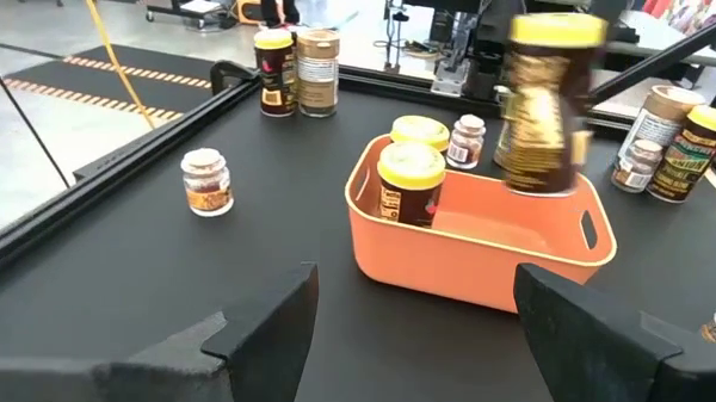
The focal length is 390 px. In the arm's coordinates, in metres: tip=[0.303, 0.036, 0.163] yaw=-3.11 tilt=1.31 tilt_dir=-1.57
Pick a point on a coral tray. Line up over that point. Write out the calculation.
Coral tray: at (556, 233)
Going straight down, the gripper lands: below the image
Gap right in the image ≈ 0.172 m
Gap up in the image ≈ 0.218 m
Image right, in the arm's axes = (cos(yaw), sin(yaw)) = (cos(-3.11), sin(-3.11)) = (-1.000, -0.032)
Image up, in the arm's axes = (-sin(yaw), cos(yaw)) = (0.032, -1.000)
Move = gap right * image right + gap up * image up = 0.172 * (-1.000, -0.032) + 0.218 * (0.032, -1.000) = (-0.165, -0.224) m
Target = tip + move = (0.303, 0.036) + (-0.165, -0.224) = (0.138, -0.188) m
Length of the move = sqrt((-0.165)^2 + (-0.224)^2) = 0.278 m
Already lined up (within 0.02 m)? 0.278 >= 0.02, so no
